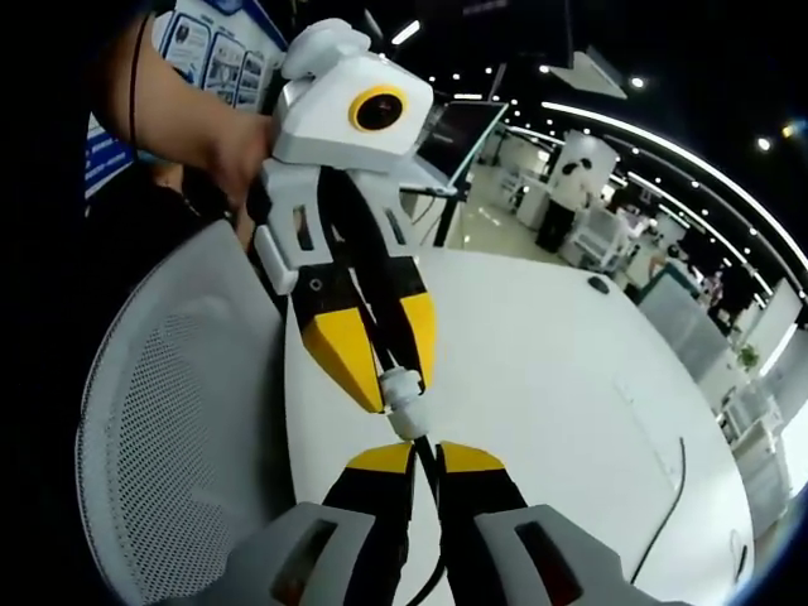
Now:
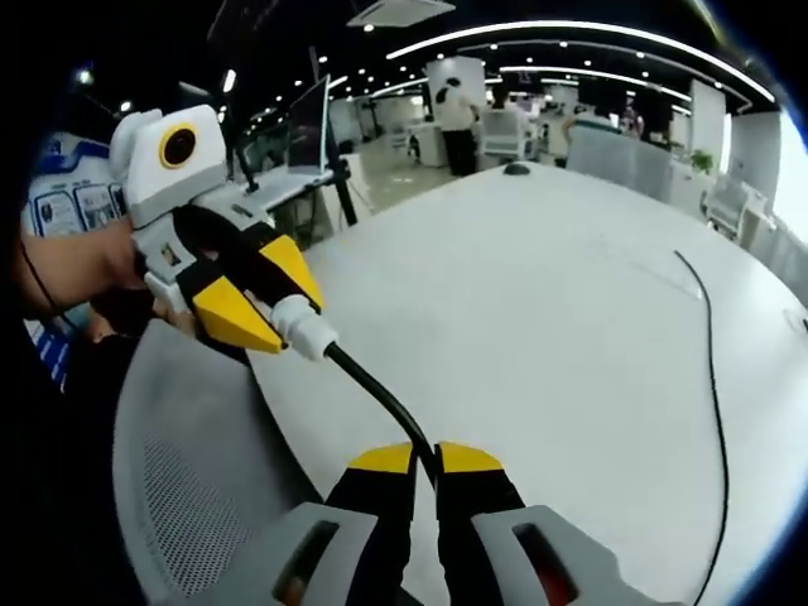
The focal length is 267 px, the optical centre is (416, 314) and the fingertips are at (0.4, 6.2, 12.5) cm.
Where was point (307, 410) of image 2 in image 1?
[314, 416]
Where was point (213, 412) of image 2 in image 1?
[232, 350]
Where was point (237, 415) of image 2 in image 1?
[252, 365]
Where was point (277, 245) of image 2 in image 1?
[418, 301]
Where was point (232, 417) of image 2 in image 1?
[246, 360]
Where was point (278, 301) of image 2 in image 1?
[396, 367]
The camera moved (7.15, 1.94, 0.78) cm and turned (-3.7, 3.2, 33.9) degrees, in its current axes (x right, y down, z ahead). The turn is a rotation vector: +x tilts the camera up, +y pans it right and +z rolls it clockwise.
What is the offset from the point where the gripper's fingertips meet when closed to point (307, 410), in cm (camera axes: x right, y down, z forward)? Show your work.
Match in image 1: (314, 416)
Lens distortion: too large to triangulate
Estimated depth ~ 27.2 cm
Right of the camera ~ -12.4 cm
Down from the camera ~ 11.0 cm
Offset = (right, down, depth) - fingertips = (-12.4, 11.0, 27.2) - (0.4, 6.2, 12.5) = (-12.8, 4.8, 14.7) cm
Would the fingertips close on that exact spot? no
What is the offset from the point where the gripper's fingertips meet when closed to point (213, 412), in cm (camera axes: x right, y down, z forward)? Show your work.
Match in image 1: (232, 350)
Lens distortion: too large to triangulate
Estimated depth ~ 22.7 cm
Right of the camera ~ -23.4 cm
Down from the camera ~ 11.3 cm
Offset = (right, down, depth) - fingertips = (-23.4, 11.3, 22.7) - (0.4, 6.2, 12.5) = (-23.8, 5.1, 10.2) cm
Would the fingertips close on that exact spot? no
